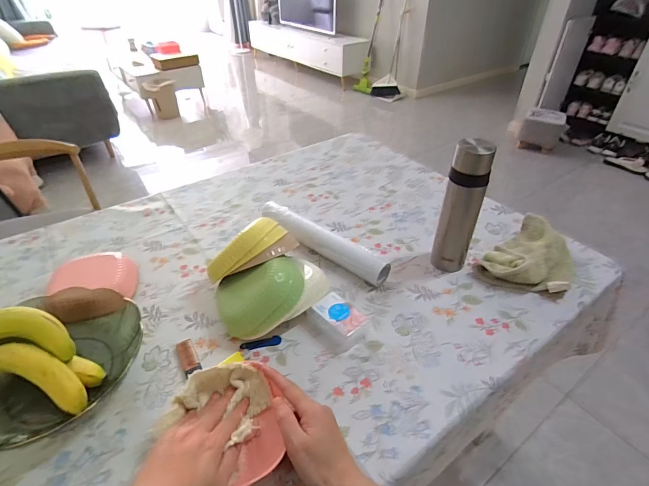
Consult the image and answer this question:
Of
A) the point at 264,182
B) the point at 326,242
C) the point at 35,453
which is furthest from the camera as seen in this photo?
the point at 264,182

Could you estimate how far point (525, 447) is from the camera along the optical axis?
1.142 m

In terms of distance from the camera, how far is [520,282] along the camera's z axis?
25.40 inches

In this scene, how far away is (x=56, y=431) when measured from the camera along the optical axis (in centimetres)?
45.8

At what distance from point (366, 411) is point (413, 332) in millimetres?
154

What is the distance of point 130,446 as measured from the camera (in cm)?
45.4

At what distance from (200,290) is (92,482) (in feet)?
0.993

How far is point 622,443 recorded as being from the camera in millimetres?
1147

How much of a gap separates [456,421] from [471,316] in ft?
0.623

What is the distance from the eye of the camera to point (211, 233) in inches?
30.92

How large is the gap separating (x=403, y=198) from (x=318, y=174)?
242 mm

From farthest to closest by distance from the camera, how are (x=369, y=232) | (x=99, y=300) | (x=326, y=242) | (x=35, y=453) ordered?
(x=369, y=232) → (x=326, y=242) → (x=99, y=300) → (x=35, y=453)

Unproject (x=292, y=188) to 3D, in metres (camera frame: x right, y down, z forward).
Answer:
(-0.082, -0.140, 0.940)

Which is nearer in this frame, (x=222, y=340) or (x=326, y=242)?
(x=222, y=340)

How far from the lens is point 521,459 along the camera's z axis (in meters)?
1.119

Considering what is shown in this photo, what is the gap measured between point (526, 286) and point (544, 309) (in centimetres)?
5.1

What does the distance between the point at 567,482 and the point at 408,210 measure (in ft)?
2.884

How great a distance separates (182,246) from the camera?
0.752 m

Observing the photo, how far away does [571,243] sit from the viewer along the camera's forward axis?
2.514ft

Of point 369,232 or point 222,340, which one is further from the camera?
point 369,232

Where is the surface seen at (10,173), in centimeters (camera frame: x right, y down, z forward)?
(-164.7, -36.7, 193.6)

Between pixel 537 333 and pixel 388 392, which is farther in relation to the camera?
pixel 537 333

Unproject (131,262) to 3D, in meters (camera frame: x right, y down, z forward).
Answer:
(-0.360, 0.037, 0.687)
